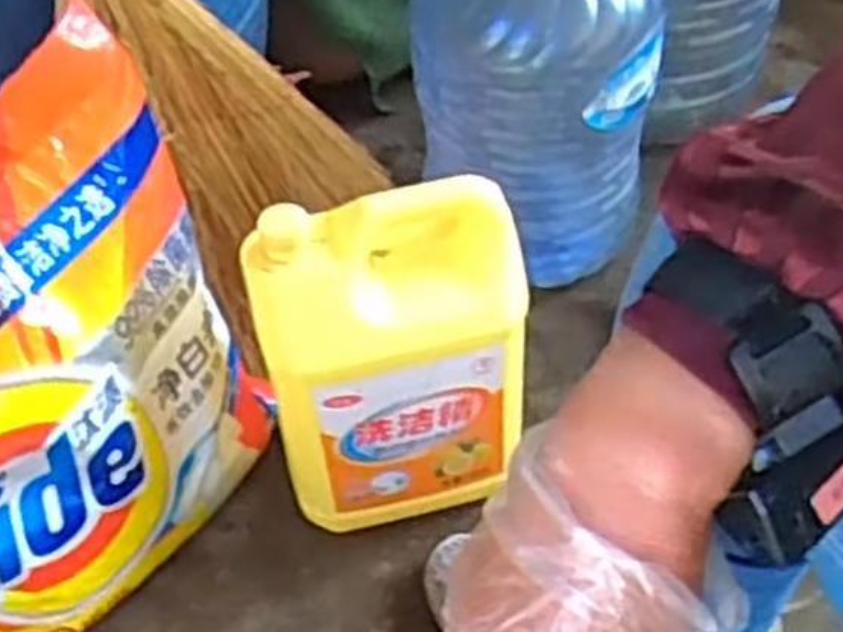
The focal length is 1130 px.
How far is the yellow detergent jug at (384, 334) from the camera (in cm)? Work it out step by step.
Endpoints: (388, 189), (388, 524)
Real size ≈ 23.4 cm
Size in the image = 524 - 189 = 335 px
Distance from the camera = focal length · real size / size in the image = 1130 · 23.4 / 335 = 78.9 cm
